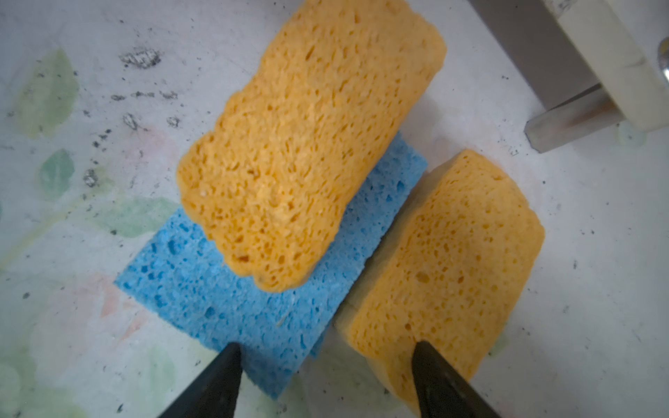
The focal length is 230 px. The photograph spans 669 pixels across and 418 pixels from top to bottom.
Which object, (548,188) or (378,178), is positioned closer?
(378,178)

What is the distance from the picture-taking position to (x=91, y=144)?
0.380ft

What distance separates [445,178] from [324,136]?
0.236 ft

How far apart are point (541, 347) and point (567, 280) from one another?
49 millimetres

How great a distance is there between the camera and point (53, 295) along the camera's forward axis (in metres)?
0.10

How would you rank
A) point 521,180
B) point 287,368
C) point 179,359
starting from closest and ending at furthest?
point 287,368
point 179,359
point 521,180

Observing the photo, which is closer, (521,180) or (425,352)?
(425,352)

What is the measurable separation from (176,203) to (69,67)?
84 mm

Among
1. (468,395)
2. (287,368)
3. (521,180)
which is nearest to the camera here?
(468,395)

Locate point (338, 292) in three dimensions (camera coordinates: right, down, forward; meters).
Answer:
(0.004, 0.028, 0.097)

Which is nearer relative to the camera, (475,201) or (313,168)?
(313,168)

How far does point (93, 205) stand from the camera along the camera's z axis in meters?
0.11

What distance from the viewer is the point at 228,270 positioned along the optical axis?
92 mm

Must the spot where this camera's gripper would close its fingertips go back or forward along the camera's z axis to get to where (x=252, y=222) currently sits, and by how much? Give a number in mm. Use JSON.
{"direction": "back", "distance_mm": 26}

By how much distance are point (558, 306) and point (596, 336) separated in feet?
0.12

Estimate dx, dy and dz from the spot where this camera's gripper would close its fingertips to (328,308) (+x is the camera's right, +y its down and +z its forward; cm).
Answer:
(0.1, -1.7, 0.1)

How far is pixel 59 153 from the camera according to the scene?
4.43 inches

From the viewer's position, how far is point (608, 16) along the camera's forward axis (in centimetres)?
10.9

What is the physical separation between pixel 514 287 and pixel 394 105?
104 mm

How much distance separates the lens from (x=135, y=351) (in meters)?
0.11

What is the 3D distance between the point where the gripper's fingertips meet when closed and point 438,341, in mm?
51

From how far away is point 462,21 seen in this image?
175 millimetres

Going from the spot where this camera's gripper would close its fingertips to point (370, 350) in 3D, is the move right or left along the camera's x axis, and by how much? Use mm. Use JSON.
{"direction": "right", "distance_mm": 18}

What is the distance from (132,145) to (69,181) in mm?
31

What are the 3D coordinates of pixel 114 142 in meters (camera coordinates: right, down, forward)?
(-0.108, -0.037, 0.118)

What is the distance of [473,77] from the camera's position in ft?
0.56

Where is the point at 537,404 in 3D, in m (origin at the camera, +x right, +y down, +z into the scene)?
(0.131, 0.107, 0.146)
